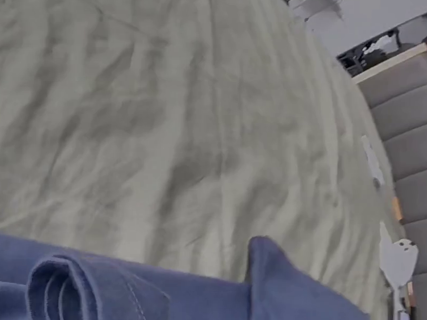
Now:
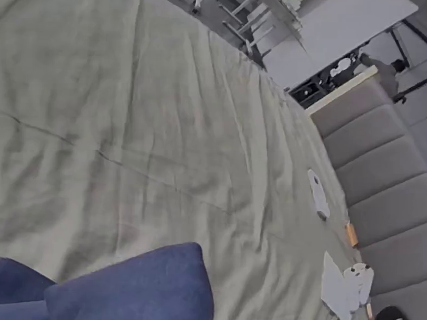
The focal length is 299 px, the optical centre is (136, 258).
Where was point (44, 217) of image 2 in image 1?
[142, 117]
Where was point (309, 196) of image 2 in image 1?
[365, 162]
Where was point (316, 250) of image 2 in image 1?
[374, 217]
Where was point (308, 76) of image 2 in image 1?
[345, 50]
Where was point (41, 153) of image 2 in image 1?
[132, 47]
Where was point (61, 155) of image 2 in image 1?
[154, 56]
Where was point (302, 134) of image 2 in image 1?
[353, 99]
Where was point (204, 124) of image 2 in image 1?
[279, 65]
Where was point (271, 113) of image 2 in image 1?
[328, 72]
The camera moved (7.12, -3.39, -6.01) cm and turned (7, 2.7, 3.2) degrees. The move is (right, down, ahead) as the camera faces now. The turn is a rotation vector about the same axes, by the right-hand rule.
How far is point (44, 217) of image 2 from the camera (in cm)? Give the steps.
Match in image 1: (142, 117)
Lens distortion: too large to triangulate
Depth ~ 25.4 cm
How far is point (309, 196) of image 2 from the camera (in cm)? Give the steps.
Match in image 1: (365, 162)
Lens distortion: too large to triangulate
Depth ~ 66.2 cm
